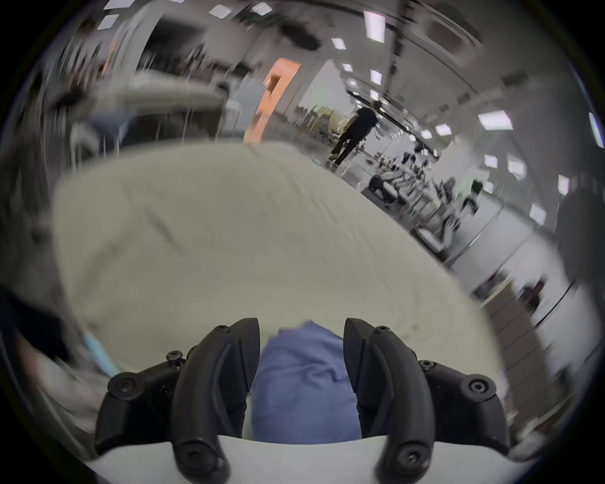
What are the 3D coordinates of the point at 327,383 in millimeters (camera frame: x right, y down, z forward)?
(32, 182, 182)

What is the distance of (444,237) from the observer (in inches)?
88.27

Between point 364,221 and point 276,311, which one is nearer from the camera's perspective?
point 276,311

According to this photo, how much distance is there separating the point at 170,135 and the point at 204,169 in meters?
1.828

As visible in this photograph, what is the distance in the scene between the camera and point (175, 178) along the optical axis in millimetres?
325

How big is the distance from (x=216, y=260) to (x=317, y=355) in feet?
0.652

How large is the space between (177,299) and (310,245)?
0.905 feet

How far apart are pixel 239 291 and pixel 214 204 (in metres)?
0.199

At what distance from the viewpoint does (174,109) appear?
0.826 m

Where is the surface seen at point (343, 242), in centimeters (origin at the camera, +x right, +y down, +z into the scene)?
(11.0, -0.1, 46.6)

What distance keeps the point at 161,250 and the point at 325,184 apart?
67.0cm

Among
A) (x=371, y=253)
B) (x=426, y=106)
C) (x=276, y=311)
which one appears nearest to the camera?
(x=276, y=311)

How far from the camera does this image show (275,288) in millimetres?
267

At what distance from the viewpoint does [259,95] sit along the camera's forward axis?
1.881 m

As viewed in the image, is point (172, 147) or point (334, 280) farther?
point (172, 147)

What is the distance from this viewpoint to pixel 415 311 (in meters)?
0.393

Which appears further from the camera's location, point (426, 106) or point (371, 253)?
point (426, 106)

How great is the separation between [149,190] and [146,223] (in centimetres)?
10.0

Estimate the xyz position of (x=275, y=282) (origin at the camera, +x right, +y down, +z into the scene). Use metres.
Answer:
(-0.042, 0.062, 0.276)

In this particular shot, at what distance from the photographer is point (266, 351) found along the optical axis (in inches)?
7.61

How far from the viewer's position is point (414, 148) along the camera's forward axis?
296.3 centimetres

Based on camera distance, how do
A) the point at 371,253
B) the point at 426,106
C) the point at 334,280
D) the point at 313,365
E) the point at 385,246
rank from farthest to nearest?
the point at 426,106
the point at 385,246
the point at 371,253
the point at 334,280
the point at 313,365

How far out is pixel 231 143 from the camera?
0.621 m
